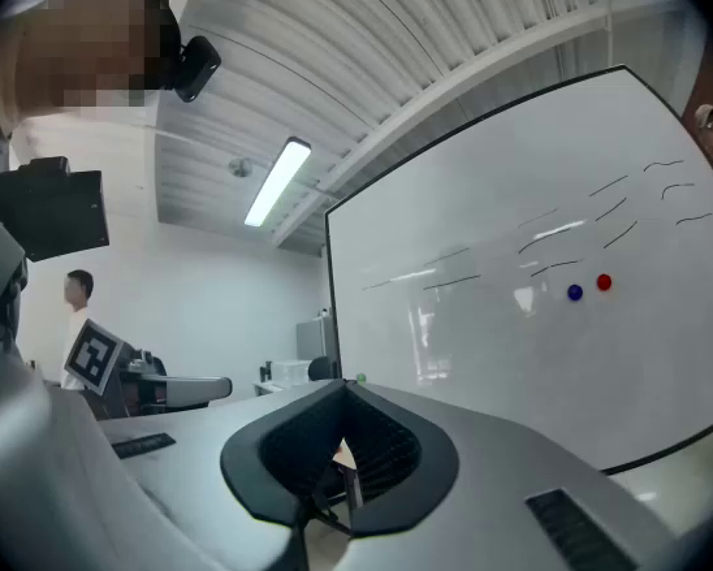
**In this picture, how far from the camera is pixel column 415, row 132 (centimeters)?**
About 163.7 centimeters.

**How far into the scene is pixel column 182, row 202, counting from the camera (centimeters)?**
About 184.6 centimeters.

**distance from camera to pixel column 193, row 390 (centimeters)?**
About 17.0 centimeters.

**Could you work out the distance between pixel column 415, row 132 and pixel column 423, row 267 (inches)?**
About 75.9 inches.

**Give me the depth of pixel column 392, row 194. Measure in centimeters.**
About 59.4 centimeters.

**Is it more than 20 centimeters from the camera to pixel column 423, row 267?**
Yes.

